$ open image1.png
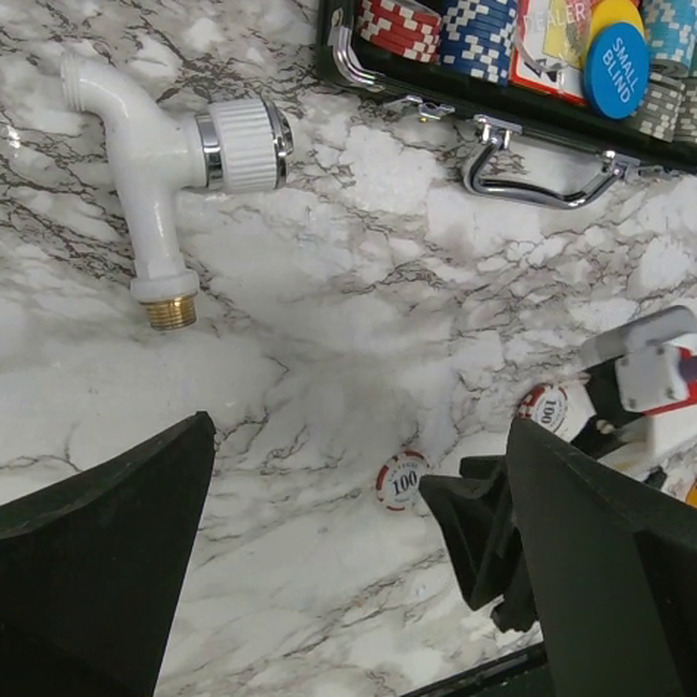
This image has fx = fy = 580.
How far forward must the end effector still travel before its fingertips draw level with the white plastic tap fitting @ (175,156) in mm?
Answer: 126 mm
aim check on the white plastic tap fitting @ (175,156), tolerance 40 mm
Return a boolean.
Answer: False
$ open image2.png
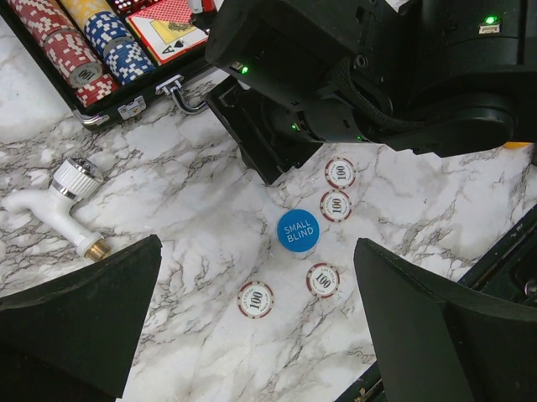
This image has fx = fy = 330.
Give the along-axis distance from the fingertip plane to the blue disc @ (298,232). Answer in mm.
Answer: 140 mm
